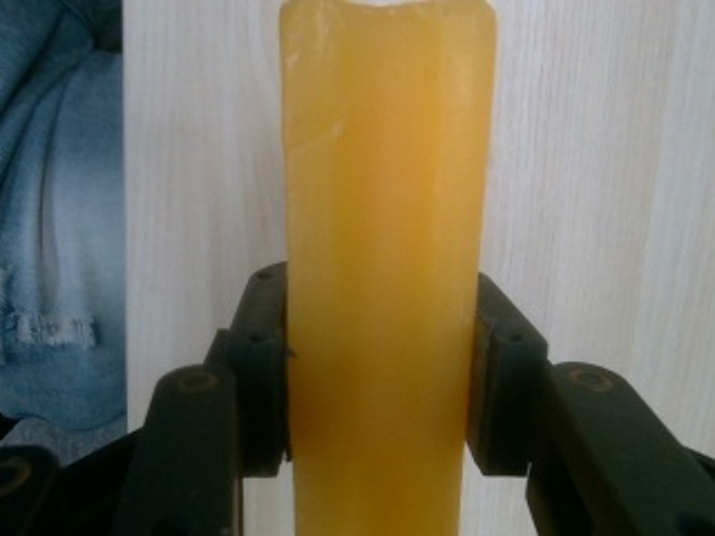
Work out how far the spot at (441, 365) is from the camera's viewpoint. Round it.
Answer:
8 centimetres
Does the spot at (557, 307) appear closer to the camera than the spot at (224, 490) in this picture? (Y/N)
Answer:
N
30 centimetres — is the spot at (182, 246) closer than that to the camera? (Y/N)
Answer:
Y
